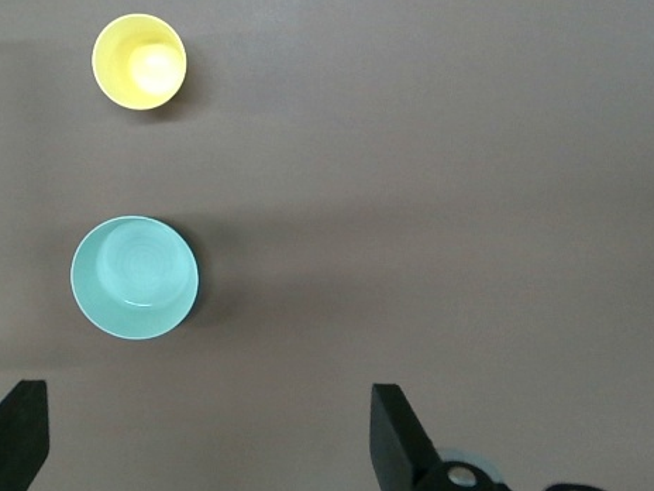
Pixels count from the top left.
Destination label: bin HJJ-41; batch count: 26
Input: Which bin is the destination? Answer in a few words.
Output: Bin HJJ-41
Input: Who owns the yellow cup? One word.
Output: Unknown
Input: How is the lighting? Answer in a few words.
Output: Soft, with gentle shadows
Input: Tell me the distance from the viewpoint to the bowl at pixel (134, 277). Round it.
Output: Approx. 56 cm.
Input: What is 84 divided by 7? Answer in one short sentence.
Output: 84 divided by 7 is 12.
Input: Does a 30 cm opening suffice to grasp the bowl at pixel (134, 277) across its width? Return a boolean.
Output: True
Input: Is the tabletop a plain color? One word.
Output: Yes
